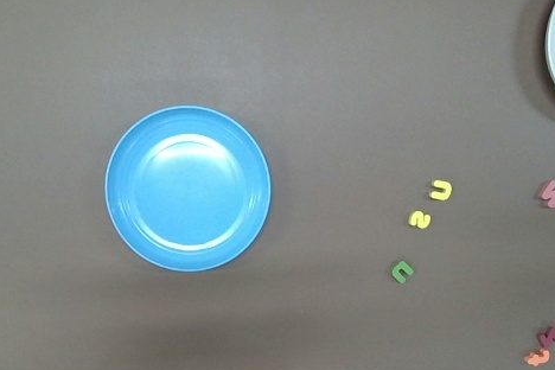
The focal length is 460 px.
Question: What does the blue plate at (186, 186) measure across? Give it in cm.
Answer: That'd be about 19.6 centimeters.

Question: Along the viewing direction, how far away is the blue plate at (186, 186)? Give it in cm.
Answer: Its depth is about 56.6 centimeters.

